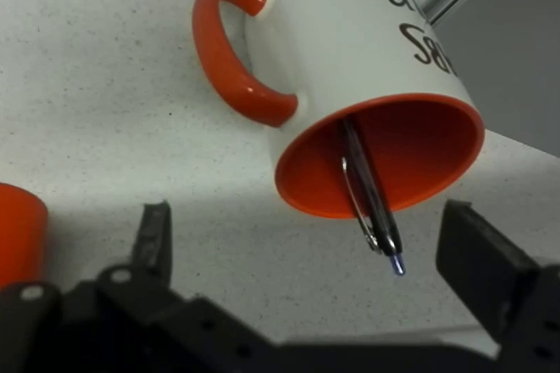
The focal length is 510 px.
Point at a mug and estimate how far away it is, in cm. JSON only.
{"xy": [348, 27], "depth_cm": 19.6}
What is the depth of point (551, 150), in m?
0.34
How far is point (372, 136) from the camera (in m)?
0.24
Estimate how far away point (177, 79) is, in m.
0.29
